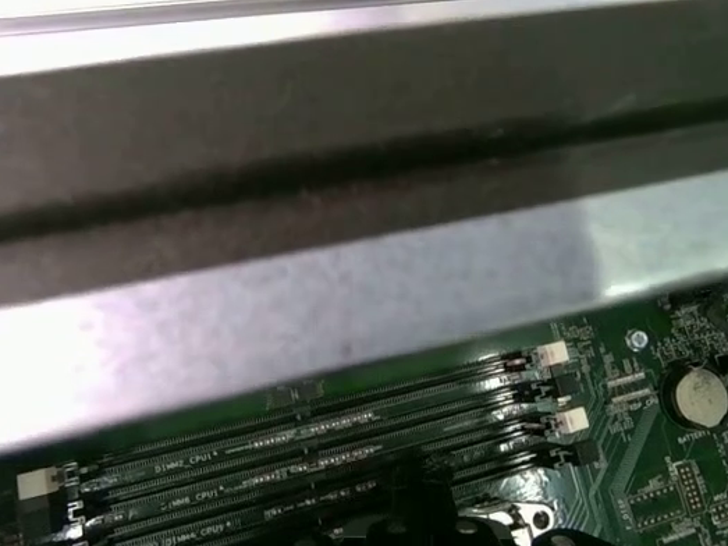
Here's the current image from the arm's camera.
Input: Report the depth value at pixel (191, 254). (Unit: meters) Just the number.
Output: 0.028
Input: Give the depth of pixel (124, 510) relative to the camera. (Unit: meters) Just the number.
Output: 0.159
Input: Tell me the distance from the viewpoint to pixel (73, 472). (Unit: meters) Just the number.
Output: 0.152
